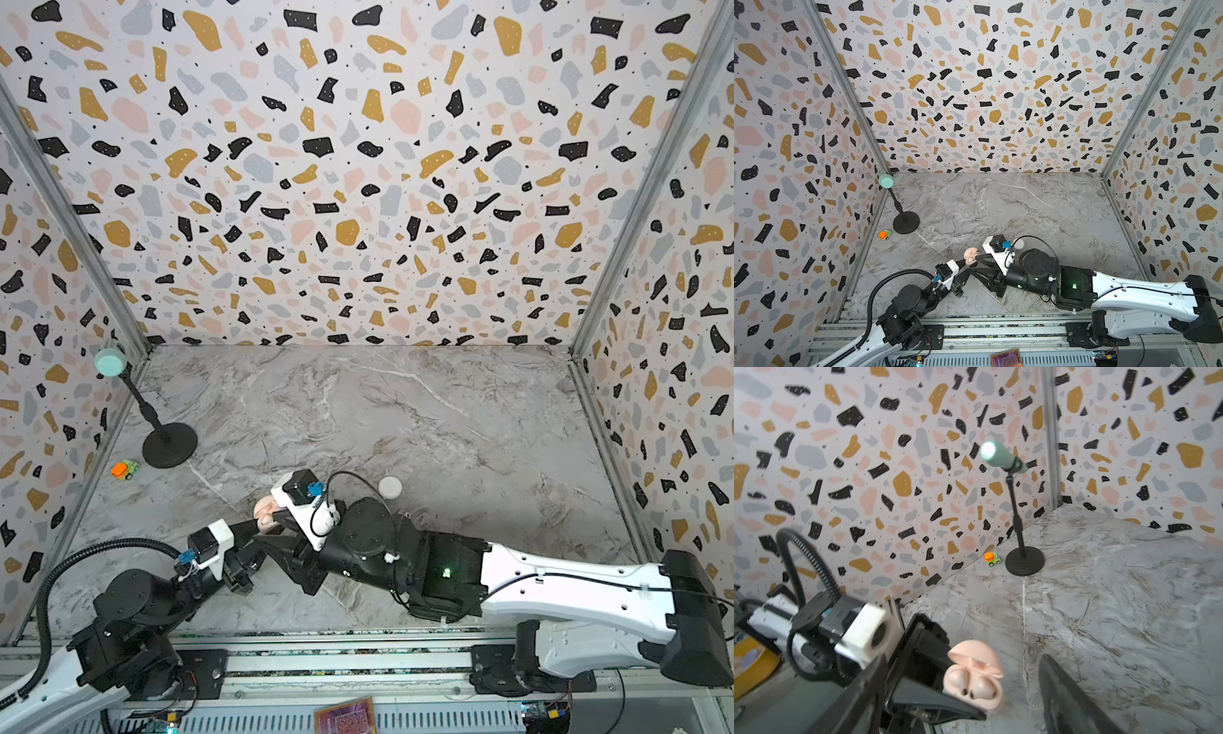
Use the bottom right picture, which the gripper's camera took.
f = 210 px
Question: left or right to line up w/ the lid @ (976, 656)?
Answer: right

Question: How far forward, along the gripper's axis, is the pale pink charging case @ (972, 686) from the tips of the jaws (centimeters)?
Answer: 3.8

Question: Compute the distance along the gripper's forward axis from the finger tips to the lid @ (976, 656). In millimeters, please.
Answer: 49

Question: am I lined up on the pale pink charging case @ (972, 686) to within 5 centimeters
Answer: No.

